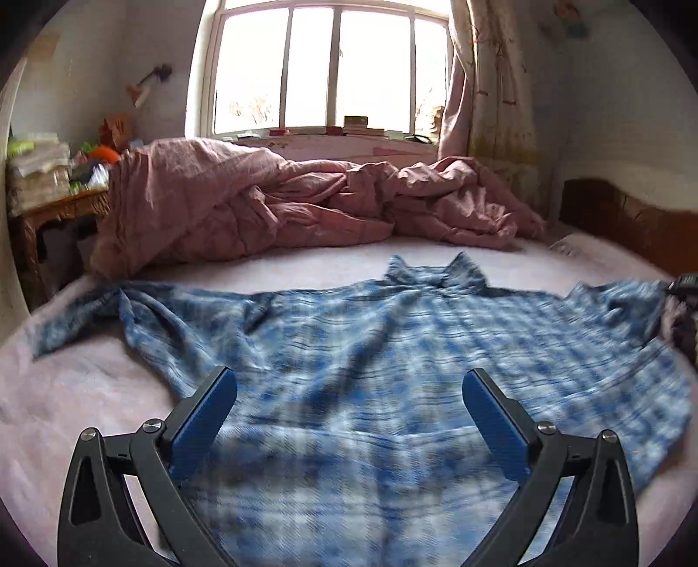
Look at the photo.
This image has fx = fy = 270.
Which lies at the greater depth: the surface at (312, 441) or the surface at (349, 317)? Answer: the surface at (349, 317)
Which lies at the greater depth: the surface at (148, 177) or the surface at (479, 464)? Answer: the surface at (148, 177)
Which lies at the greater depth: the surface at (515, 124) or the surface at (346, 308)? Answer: the surface at (515, 124)
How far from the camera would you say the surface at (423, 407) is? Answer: 8.4 inches
